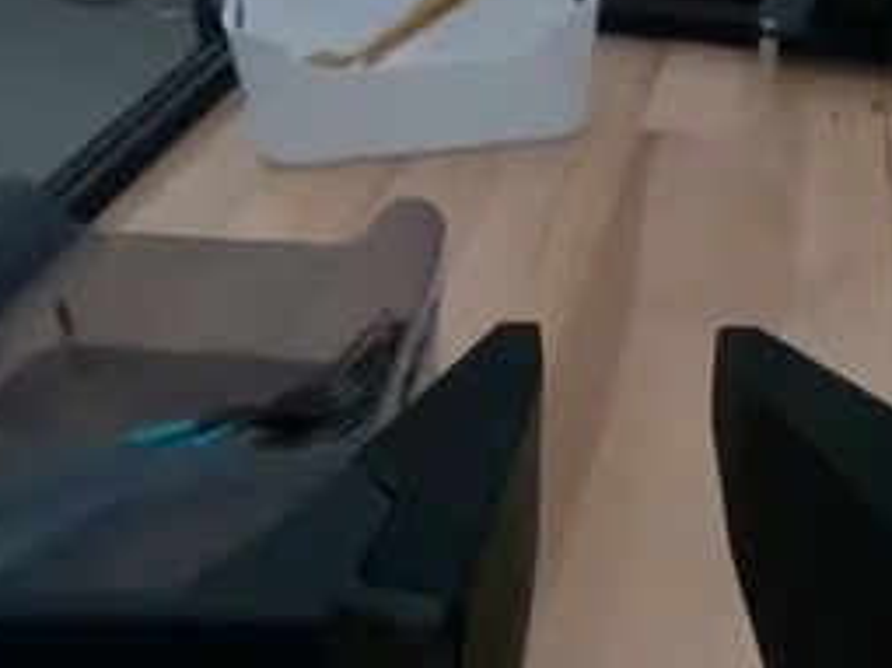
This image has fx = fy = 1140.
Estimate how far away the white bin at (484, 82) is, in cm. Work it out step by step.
Physical span ~ 18.7 cm
Edges: (231, 54), (597, 17)
Span in the image = sqrt((597 - 231)**2 + (54 - 17)**2) = 368 px
Distance = focal length * physical span / span in the image = 1140 * 18.7 / 368 = 57.9 cm
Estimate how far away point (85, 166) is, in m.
0.570
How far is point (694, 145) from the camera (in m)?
0.614
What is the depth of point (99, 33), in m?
2.723
